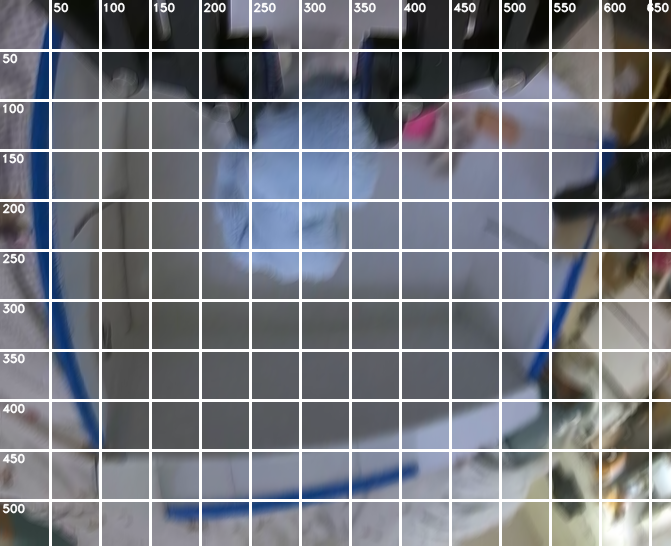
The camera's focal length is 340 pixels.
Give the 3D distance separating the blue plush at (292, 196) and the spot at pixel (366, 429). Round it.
16 centimetres.
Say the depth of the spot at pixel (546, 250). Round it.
25 centimetres.
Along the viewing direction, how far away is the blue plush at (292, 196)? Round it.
10 centimetres.
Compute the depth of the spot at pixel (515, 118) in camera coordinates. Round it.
25 centimetres.
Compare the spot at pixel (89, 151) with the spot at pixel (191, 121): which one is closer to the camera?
The spot at pixel (89, 151).
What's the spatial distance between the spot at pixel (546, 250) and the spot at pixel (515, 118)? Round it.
12 centimetres.
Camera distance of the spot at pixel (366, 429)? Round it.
20 centimetres.
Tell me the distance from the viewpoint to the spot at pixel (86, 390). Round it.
12 centimetres.
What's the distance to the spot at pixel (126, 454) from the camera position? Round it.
14 centimetres.
